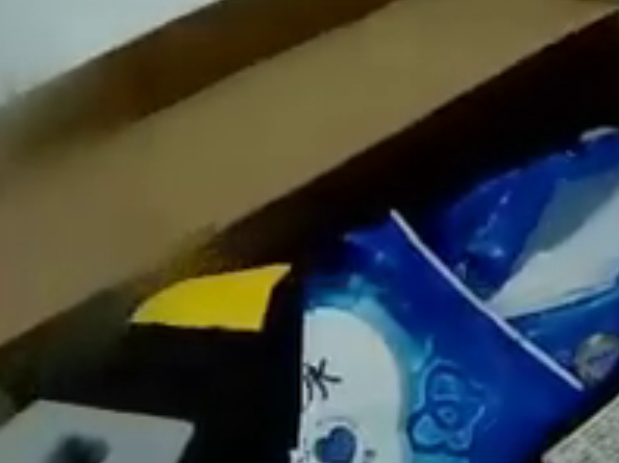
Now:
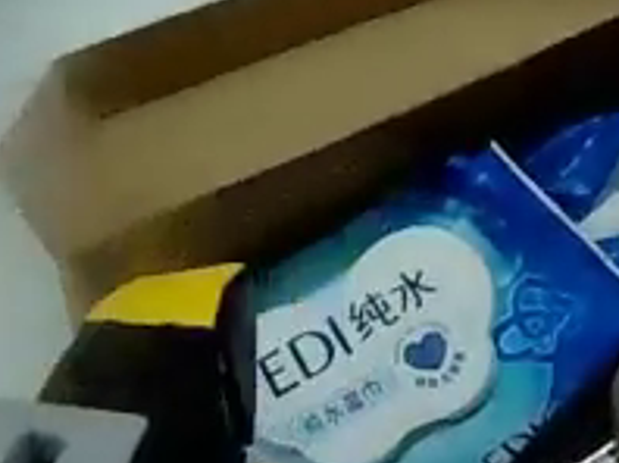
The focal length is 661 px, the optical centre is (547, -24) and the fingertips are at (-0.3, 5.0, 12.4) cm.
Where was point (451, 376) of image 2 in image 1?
out of view
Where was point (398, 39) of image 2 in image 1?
[300, 81]
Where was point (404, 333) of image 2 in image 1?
[312, 427]
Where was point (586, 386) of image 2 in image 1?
out of view
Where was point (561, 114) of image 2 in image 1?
[476, 165]
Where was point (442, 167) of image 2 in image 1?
[340, 243]
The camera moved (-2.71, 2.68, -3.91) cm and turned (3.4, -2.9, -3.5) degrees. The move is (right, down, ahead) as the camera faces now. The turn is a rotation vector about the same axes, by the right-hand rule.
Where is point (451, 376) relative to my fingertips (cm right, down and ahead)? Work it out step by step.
Match in image 1: out of view, so can't triangulate
Estimated depth ≈ 19.1 cm
Right of the camera ≈ -3.2 cm
Down from the camera ≈ 13.4 cm
From the fingertips = (right, down, depth) - fingertips = (-3.2, 13.4, 19.1) - (-0.3, 5.0, 12.4) = (-2.9, 8.4, 6.7) cm
If I closed now, would that point be between the fingertips? no
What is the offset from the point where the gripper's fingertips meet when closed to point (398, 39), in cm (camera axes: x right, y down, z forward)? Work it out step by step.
Match in image 1: (300, 81)
Lens distortion: too large to triangulate
Estimated depth ≈ 32.6 cm
Right of the camera ≈ -7.5 cm
Down from the camera ≈ 3.1 cm
From the fingertips = (right, down, depth) - fingertips = (-7.5, 3.1, 32.6) - (-0.3, 5.0, 12.4) = (-7.2, -1.9, 20.2) cm
If I closed now, would that point be between the fingertips? no
